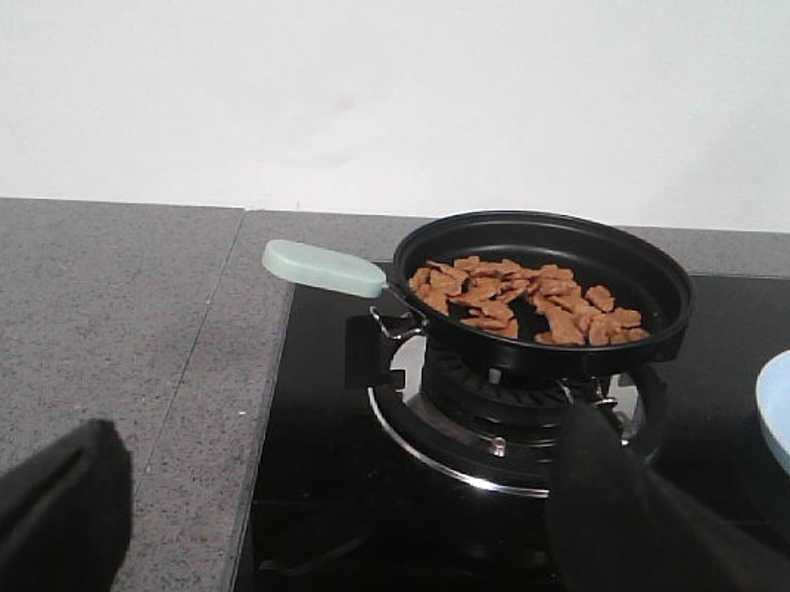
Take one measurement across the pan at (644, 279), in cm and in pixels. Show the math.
Real size: about 22.5 cm
Opposite edges: (264, 263), (691, 311)
Size in pixels = sqrt((691 - 264)^2 + (311 - 263)^2) = 430 px
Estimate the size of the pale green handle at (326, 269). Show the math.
Real size: about 6.3 cm
Opposite edges: (264, 255), (385, 283)
Size in pixels = sqrt((385 - 264)^2 + (283 - 255)^2) = 124 px
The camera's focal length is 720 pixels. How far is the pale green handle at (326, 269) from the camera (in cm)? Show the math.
Depth = focal length * real size / size in pixels = 720 * 6.3 / 124 = 36.6 cm
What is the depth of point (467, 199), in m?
0.680
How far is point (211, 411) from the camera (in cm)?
43.6
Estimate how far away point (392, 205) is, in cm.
68.4
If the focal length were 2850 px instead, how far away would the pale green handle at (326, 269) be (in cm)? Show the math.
Depth = focal length * real size / size in pixels = 2850 * 6.3 / 124 = 144.8 cm
